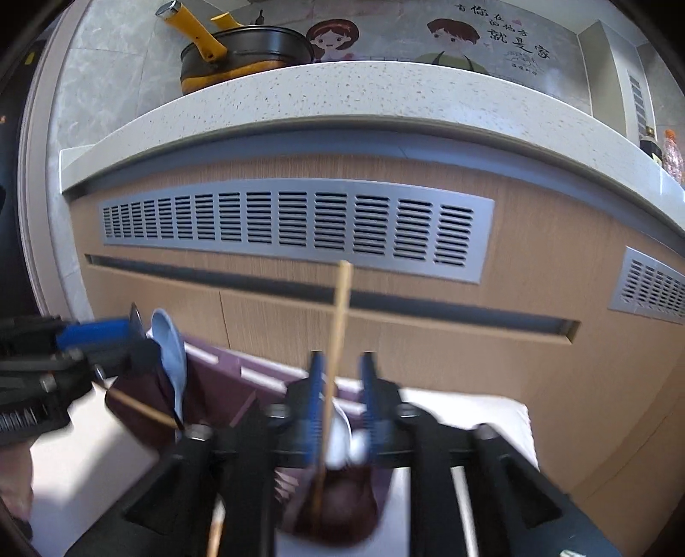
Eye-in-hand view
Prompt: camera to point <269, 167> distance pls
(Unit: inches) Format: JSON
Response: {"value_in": 8.8}

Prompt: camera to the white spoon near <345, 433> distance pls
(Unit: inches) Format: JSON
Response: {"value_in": 4.9}

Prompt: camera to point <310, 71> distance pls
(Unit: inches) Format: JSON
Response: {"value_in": 6.2}

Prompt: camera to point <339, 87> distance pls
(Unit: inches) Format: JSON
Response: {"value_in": 6.3}

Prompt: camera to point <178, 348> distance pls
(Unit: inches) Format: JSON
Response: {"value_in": 6.2}

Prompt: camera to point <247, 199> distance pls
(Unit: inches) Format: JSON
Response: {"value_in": 9.5}

